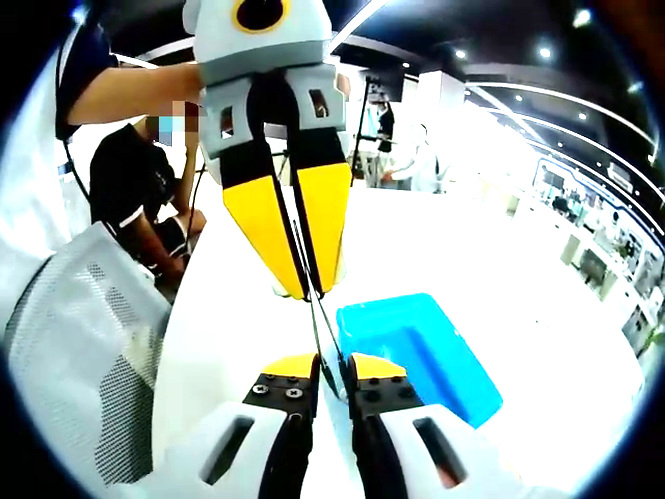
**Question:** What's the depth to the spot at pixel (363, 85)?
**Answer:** 1.50 m

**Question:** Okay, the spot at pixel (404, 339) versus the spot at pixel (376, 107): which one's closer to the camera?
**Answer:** the spot at pixel (404, 339)

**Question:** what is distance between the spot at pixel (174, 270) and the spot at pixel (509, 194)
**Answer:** 3.57 m

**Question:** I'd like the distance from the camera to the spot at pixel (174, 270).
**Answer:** 0.66 m

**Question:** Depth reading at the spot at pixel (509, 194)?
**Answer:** 2.28 m

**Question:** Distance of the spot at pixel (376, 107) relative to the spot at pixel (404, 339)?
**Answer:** 1.94 m

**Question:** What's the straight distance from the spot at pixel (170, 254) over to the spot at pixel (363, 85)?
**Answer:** 1.90 m

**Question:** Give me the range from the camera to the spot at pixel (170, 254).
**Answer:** 0.66 m

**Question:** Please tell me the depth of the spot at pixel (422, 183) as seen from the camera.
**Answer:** 2.11 m

